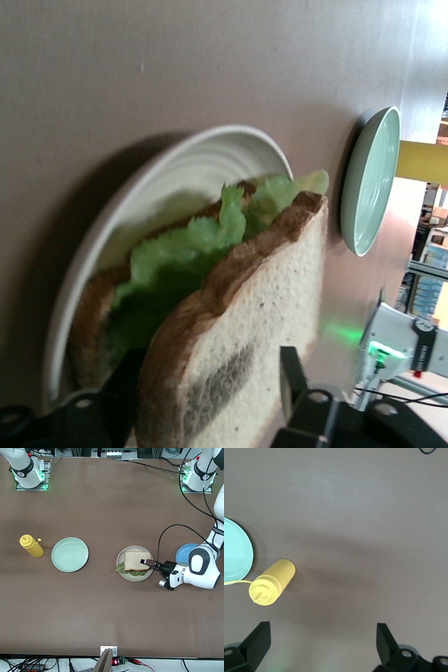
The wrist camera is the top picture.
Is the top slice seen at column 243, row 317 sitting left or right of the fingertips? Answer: right
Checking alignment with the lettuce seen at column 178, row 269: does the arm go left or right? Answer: left
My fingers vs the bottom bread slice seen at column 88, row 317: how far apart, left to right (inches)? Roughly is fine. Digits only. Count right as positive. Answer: -2
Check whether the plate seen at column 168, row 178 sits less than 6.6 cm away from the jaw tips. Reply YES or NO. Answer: NO.
